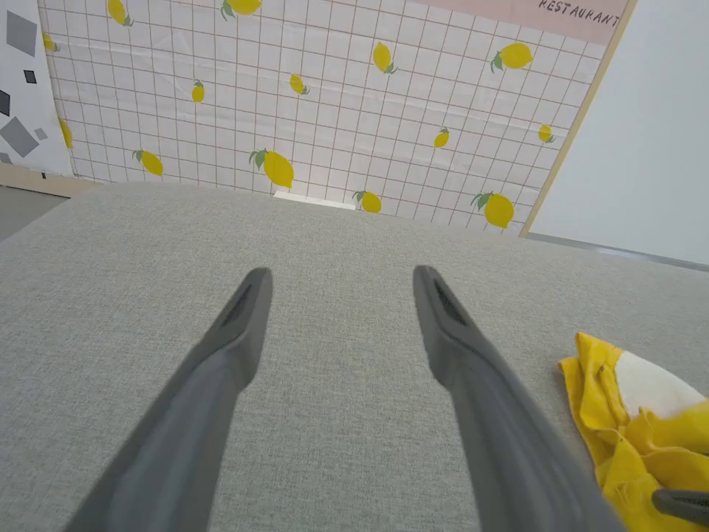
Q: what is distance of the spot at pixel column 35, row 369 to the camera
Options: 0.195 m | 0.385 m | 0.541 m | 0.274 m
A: 0.195 m
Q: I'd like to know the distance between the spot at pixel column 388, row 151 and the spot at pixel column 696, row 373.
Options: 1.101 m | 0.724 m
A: 0.724 m
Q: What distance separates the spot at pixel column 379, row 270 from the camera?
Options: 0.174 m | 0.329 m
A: 0.329 m
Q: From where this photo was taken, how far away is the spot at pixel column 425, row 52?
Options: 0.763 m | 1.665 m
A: 0.763 m
